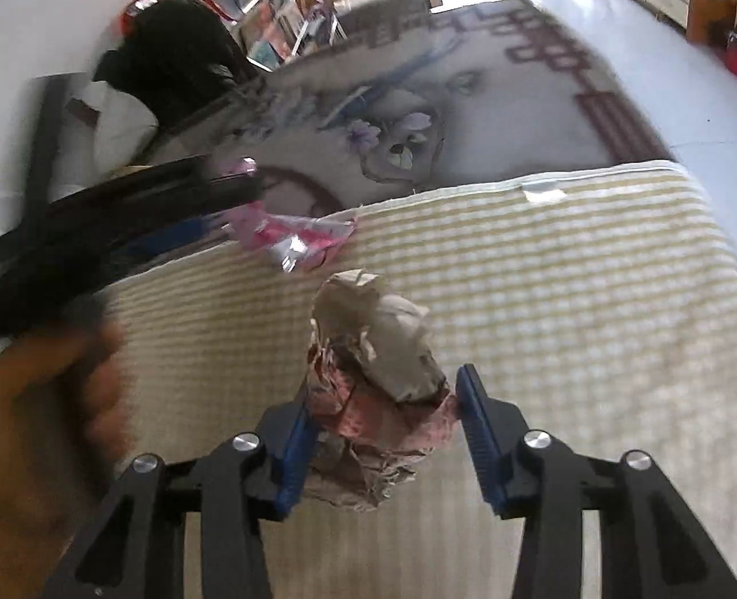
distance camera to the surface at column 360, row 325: 0.113 m
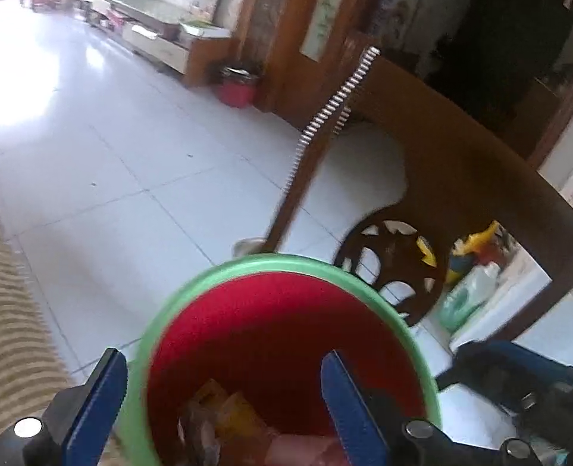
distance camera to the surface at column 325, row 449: 0.260 m
